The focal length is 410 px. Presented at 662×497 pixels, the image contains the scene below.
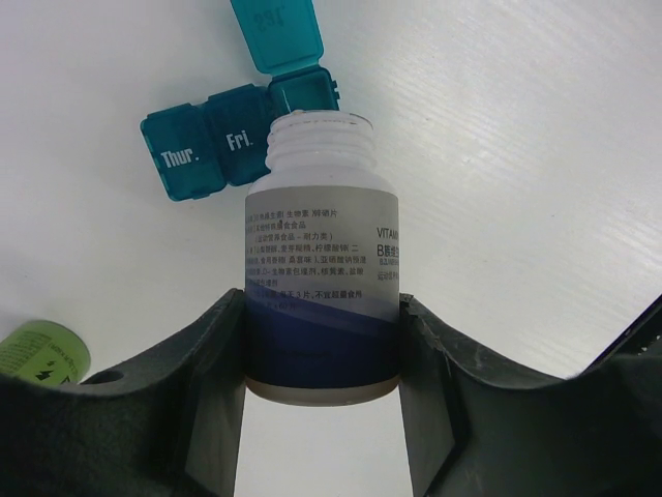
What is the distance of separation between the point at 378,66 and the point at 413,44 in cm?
1.8

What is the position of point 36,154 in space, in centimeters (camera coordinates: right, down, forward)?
(-14.9, -4.8, 20.2)

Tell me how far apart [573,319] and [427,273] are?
0.092 m

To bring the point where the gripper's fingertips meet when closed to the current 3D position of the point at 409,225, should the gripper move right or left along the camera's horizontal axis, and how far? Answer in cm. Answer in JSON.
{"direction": "right", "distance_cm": 4.4}

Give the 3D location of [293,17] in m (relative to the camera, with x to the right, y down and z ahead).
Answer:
(-0.014, -0.087, 0.150)

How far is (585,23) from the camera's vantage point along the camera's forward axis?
0.171 metres

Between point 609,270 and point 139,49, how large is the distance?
10.30 inches

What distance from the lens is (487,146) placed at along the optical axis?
0.637ft

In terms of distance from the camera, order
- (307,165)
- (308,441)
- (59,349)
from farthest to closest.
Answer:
1. (308,441)
2. (59,349)
3. (307,165)

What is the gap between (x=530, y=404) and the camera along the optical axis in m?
0.048

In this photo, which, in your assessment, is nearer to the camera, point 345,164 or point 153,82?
point 345,164

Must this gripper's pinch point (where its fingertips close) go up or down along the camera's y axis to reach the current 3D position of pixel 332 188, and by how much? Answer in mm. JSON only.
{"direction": "up", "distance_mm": 35}

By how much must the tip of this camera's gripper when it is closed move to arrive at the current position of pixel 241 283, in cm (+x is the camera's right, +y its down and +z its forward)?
(-4.8, 0.0, 8.1)

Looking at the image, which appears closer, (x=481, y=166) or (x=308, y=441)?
(x=481, y=166)

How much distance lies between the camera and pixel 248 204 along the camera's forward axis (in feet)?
0.407

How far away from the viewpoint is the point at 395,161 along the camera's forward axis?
0.199 m

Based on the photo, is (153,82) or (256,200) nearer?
(256,200)

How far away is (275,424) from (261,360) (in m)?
0.184

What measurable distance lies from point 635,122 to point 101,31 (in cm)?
24.7

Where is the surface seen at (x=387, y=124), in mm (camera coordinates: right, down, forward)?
(26, -59, 191)

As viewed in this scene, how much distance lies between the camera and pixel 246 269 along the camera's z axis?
0.406 ft

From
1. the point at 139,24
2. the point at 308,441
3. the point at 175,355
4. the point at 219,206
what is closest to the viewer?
the point at 175,355

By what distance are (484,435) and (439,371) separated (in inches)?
0.93

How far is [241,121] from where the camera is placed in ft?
0.566

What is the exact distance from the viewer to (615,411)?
39 mm

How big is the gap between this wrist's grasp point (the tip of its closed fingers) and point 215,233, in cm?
9.4

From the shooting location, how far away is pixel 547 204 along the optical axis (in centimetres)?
20.5
